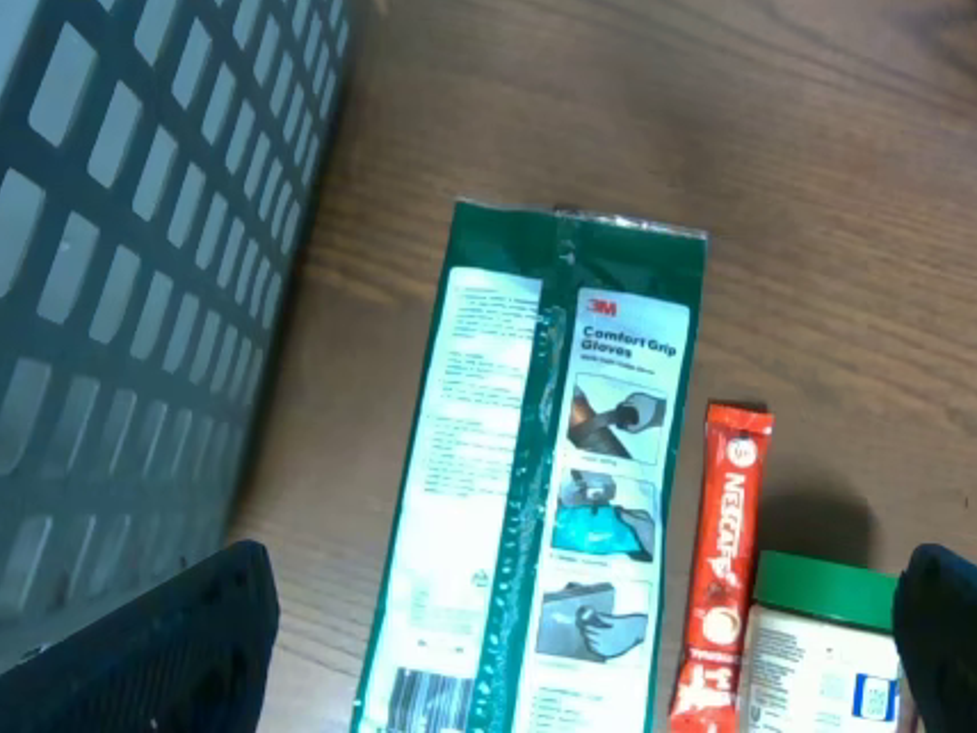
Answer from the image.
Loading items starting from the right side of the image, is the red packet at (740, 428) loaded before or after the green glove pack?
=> Before
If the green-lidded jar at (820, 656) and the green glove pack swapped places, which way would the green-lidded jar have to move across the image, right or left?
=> Left
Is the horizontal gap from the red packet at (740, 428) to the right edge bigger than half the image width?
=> No
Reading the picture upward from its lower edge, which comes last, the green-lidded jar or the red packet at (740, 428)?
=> The red packet
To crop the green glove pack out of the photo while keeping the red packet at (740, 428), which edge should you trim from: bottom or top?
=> Bottom
